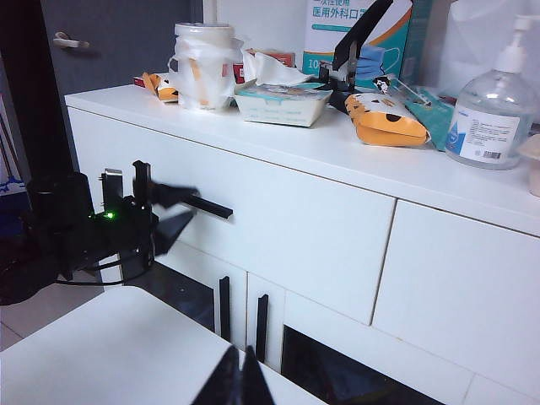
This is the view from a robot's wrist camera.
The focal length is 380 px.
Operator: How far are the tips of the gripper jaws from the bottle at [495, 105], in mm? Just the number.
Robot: 431
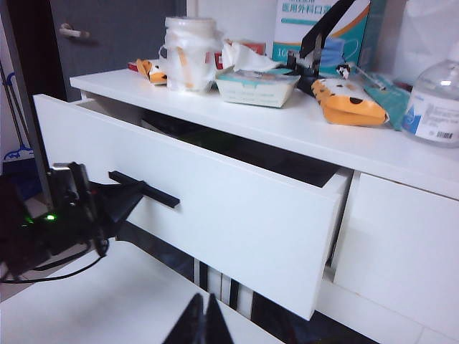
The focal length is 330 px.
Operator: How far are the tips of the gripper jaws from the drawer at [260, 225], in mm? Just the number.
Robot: 336
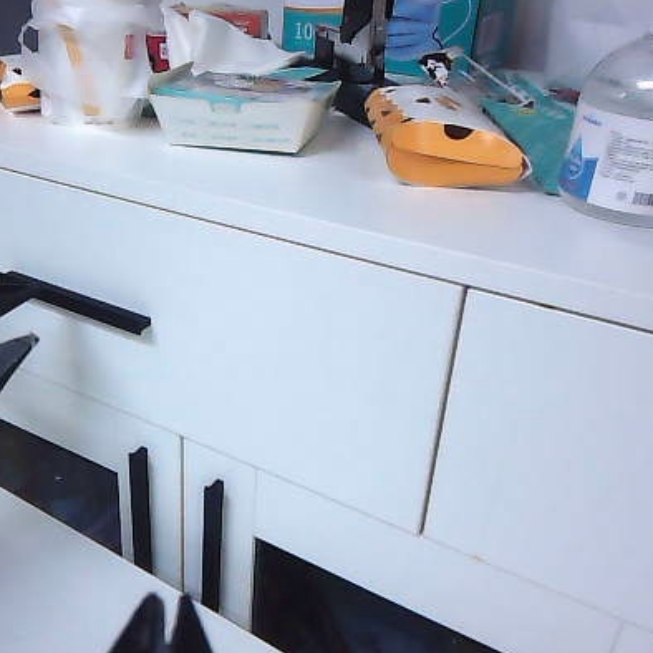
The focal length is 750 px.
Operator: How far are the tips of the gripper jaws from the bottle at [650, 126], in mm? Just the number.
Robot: 433
